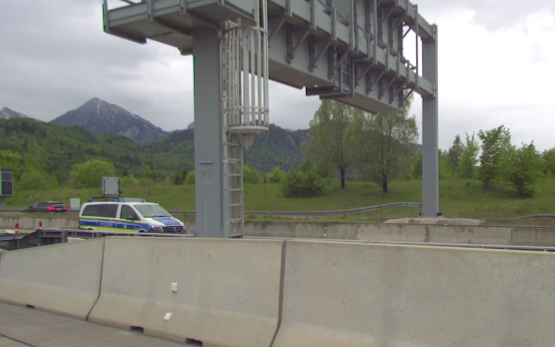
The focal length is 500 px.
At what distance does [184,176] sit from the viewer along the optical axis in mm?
79768

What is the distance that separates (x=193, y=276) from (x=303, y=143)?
54.0 meters

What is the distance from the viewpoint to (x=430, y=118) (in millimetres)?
22412

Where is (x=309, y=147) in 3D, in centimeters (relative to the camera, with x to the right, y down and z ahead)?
(379, -292, 5804)

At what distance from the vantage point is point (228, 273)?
5506 mm

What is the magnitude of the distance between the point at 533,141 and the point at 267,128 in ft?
146

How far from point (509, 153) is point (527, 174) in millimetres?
3344

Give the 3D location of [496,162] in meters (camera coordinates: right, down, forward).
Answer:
(22.68, -1.23, 50.07)

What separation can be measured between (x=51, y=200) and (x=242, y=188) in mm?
71465

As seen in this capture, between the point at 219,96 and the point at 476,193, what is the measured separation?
44976 millimetres

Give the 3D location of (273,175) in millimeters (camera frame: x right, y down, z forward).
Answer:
(-323, 364, 72710)

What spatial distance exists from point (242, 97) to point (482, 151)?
47.3m

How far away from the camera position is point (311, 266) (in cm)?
473

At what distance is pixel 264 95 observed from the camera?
9.59 m

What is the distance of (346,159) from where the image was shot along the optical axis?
2166 inches

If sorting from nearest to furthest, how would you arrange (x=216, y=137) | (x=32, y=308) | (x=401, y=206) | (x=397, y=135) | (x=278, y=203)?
(x=32, y=308), (x=216, y=137), (x=401, y=206), (x=397, y=135), (x=278, y=203)

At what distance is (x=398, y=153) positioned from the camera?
53.6 metres

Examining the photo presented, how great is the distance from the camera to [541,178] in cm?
4556

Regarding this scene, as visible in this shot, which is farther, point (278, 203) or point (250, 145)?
point (278, 203)

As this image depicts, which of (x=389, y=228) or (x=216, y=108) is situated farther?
(x=389, y=228)

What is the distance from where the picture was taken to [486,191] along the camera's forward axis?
4989cm

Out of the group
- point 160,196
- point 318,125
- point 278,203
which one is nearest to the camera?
point 278,203

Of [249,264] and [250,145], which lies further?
[250,145]
